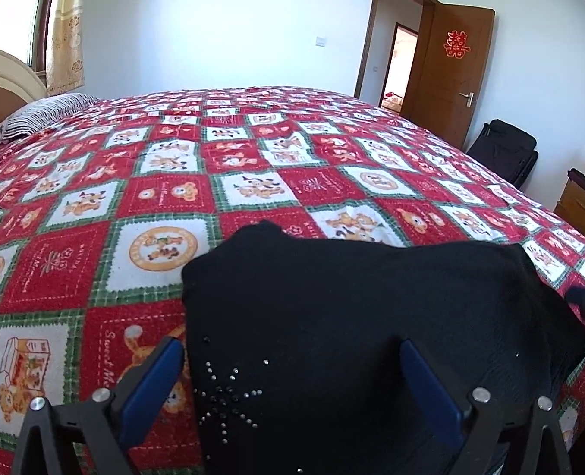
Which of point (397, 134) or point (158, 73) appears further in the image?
point (158, 73)

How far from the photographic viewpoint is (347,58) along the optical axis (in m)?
2.044

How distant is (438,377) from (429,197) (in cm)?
30.9

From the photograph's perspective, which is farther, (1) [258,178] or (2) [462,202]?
(2) [462,202]

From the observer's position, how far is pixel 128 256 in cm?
16.3

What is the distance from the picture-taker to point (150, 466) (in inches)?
2.72

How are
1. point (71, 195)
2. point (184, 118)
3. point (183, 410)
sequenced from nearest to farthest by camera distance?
point (183, 410) → point (71, 195) → point (184, 118)

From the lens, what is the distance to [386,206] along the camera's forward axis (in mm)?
276

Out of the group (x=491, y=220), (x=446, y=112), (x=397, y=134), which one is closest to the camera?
(x=491, y=220)

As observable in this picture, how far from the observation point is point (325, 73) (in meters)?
2.100

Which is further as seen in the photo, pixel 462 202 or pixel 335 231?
pixel 462 202

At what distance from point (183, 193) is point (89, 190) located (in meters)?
0.123

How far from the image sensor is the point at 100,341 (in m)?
0.109

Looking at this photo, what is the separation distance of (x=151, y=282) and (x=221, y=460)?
114 mm

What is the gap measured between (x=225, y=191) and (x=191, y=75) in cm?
213.6

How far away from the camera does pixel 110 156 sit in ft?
1.057

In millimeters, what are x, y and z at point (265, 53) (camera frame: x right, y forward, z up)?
(-225, 1852, 1588)

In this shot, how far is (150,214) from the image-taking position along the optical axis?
0.683ft

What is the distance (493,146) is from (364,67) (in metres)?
1.434

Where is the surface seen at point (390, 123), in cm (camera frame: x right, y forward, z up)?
(34.0, 82.4, 40.7)

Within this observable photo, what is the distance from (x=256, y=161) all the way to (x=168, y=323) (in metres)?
0.266

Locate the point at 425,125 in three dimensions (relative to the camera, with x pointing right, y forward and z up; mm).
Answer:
(1424, 2415, 1239)

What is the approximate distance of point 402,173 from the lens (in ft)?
1.269
